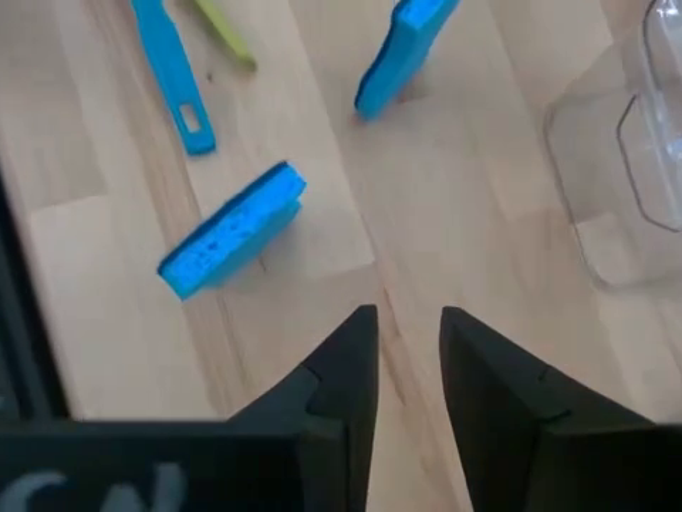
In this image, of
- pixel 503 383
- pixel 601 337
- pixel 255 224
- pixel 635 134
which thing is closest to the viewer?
pixel 503 383

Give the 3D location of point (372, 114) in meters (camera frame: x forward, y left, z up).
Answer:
(0.291, -0.021, 0.089)

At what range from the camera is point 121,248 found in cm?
27.4

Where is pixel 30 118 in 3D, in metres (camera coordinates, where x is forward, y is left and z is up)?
(0.277, 0.180, 0.080)

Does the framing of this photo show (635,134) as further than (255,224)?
Yes

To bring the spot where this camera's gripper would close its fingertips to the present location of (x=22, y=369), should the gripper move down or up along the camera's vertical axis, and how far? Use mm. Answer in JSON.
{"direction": "down", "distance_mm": 42}

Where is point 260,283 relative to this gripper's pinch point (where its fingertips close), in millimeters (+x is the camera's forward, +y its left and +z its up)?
(173, 65, 2)

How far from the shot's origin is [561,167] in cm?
31.9

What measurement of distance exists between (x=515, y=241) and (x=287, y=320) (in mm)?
161

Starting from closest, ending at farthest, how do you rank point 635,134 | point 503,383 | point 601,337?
point 503,383 < point 635,134 < point 601,337

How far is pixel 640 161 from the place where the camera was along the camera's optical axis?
0.784 feet

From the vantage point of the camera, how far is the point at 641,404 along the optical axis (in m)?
0.303

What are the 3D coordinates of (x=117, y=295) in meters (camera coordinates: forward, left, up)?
(0.270, 0.127, -0.022)

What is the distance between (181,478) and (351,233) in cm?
25.8

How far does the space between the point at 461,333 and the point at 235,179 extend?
0.224 metres

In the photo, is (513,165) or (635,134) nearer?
(635,134)

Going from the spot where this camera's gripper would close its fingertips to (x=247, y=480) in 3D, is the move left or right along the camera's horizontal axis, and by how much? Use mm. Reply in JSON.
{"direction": "left", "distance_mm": 25}

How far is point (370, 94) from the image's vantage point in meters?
0.270

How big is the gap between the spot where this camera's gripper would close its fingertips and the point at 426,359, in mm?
190

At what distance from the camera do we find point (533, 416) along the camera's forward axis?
0.197 ft

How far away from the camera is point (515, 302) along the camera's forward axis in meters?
0.301

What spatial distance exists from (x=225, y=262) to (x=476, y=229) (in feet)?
0.596

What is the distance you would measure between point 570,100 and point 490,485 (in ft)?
1.071

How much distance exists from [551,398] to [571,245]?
0.937 feet

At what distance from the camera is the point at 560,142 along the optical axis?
0.321m

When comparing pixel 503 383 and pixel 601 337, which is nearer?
pixel 503 383

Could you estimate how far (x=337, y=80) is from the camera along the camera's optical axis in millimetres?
304
